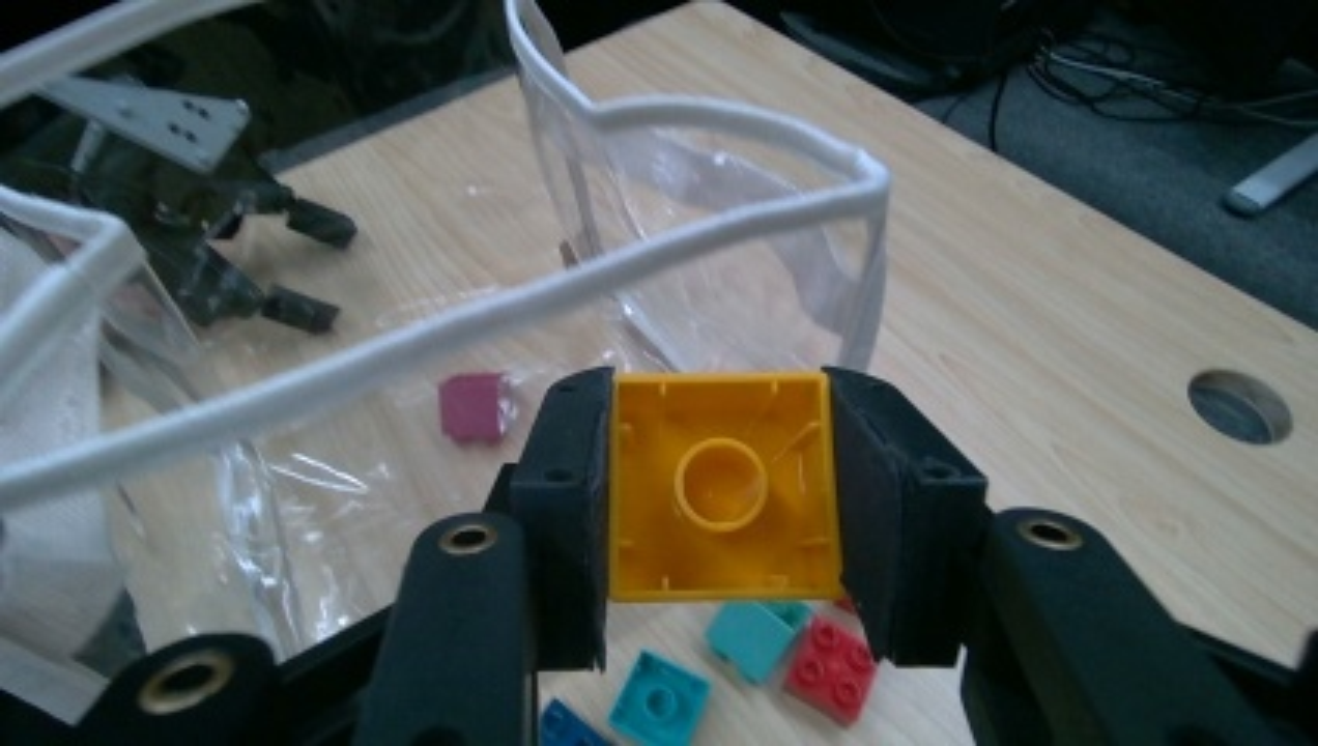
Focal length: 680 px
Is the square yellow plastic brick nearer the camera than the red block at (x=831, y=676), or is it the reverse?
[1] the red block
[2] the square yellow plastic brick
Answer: 2
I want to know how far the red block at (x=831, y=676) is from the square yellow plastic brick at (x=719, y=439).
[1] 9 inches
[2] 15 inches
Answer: 1
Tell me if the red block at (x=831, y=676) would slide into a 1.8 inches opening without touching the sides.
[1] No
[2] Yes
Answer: 2
